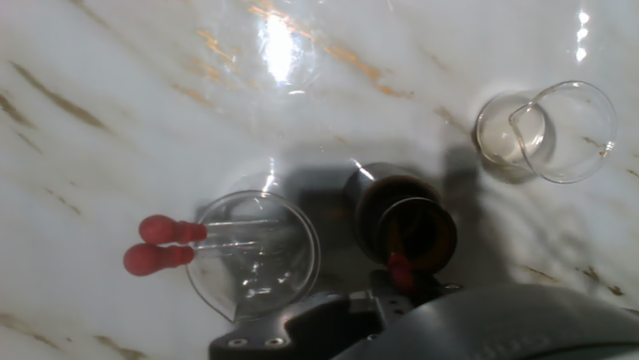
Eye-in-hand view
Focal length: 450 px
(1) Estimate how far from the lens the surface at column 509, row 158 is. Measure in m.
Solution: 0.333 meters.
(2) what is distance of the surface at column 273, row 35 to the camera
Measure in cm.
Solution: 30.8 centimeters.
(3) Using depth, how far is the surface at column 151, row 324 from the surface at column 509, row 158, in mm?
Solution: 291 millimeters.
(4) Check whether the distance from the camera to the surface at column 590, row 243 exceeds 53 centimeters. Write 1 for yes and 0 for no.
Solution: 0
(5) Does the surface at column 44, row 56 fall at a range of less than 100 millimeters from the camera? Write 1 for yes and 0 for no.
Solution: 0
